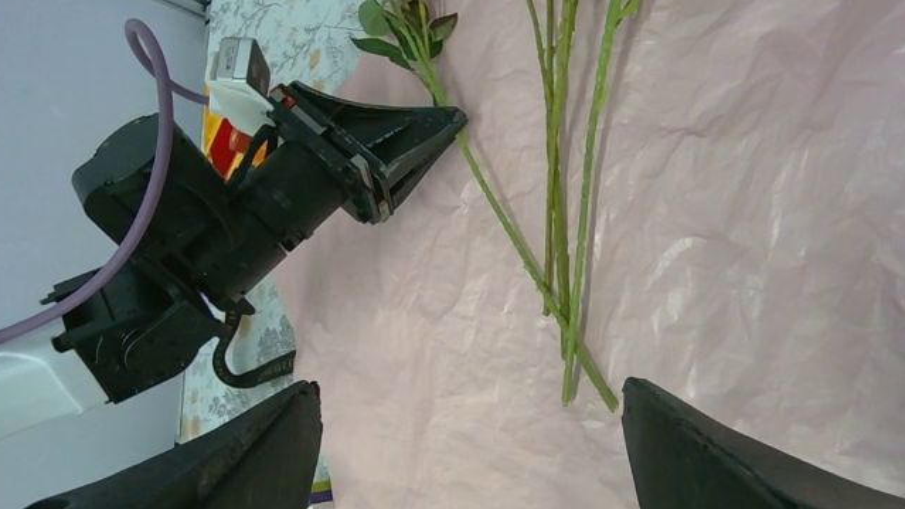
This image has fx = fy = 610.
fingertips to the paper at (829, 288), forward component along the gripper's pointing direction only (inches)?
4.2

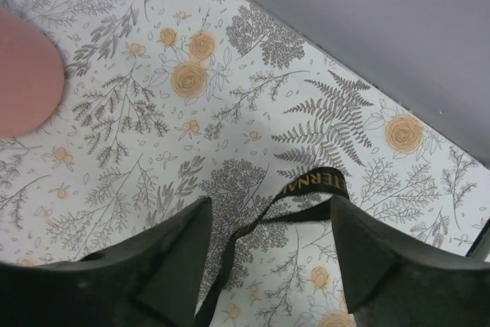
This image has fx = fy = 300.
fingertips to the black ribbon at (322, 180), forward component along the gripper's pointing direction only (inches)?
4.0

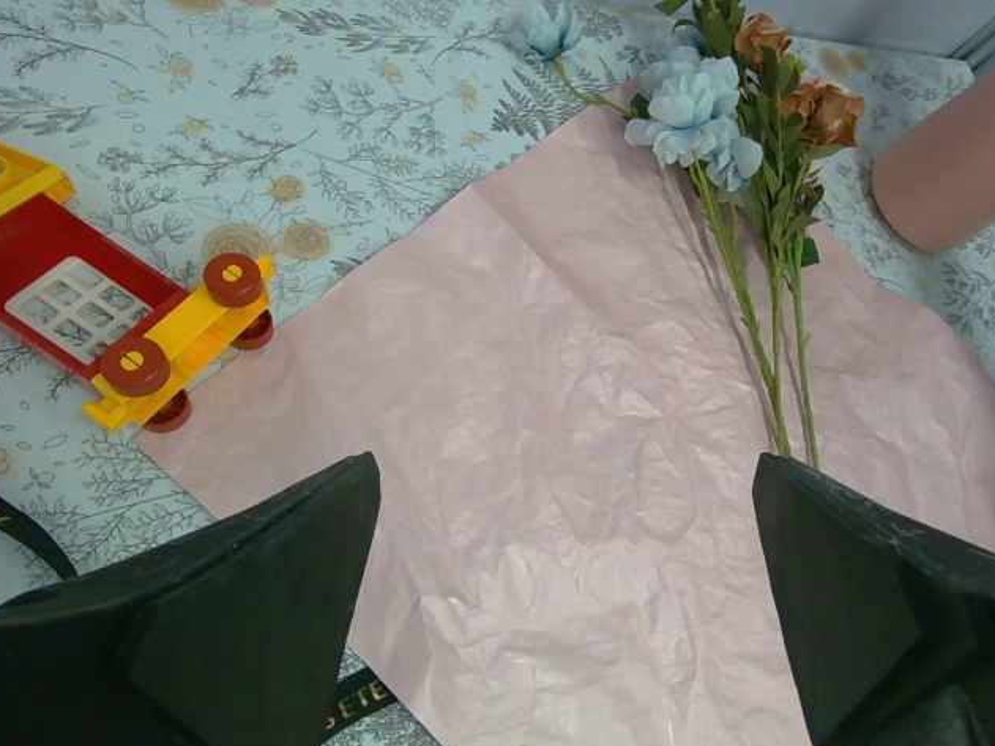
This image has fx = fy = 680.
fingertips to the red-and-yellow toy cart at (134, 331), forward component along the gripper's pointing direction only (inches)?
5.9

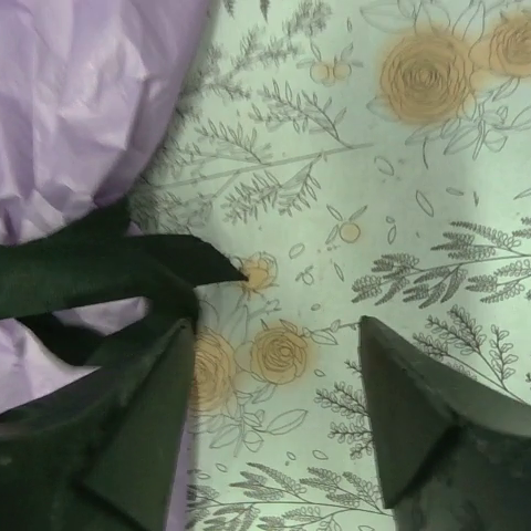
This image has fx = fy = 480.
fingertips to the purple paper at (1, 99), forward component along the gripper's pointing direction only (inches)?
4.3

